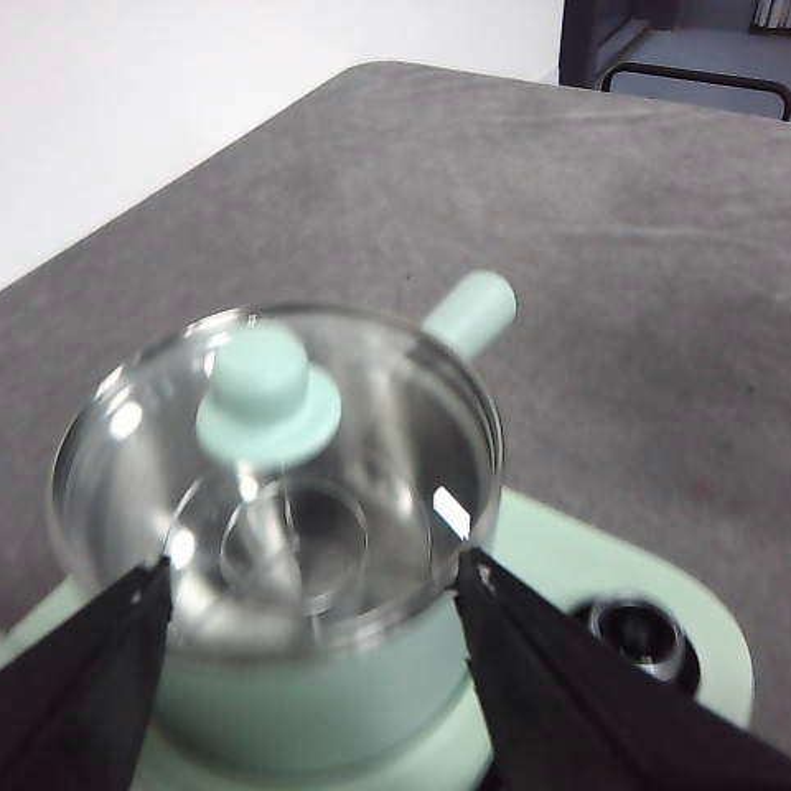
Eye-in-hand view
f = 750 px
Prompt: Distance between end-effector fingertips and the pot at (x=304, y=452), in metres? Just the number.
Response: 0.118

